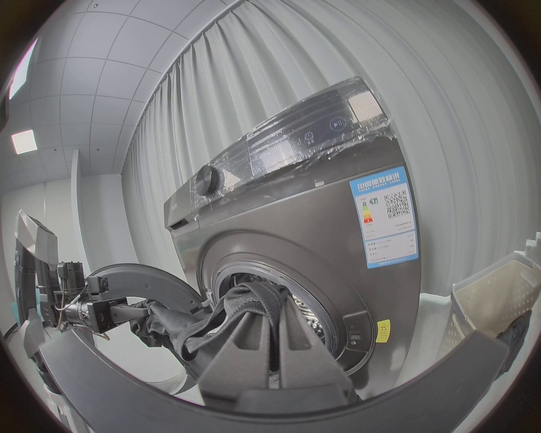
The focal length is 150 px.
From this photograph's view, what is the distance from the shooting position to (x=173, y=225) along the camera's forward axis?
0.390 m

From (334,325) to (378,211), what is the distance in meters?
0.200

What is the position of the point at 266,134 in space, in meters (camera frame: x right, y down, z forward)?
(-0.006, -0.119, 0.197)

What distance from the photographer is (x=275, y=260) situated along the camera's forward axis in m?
0.243

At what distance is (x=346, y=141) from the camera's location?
0.460ft

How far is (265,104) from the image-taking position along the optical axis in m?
0.752

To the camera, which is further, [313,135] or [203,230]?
[203,230]

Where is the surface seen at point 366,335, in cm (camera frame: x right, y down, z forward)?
(15.6, 19.5, 17.1)

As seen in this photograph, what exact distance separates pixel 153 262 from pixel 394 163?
113.41 inches

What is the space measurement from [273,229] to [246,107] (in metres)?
0.887

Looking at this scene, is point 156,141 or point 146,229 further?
point 146,229

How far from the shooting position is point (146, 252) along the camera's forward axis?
2.080 metres

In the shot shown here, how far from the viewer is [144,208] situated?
1848mm

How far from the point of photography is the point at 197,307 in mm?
349

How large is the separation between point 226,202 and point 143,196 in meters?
2.461

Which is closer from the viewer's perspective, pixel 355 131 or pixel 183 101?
pixel 355 131

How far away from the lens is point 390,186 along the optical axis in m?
0.133

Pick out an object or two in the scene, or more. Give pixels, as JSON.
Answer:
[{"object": "cloth", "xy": [248, 305]}, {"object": "laundry basket", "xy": [496, 298]}]
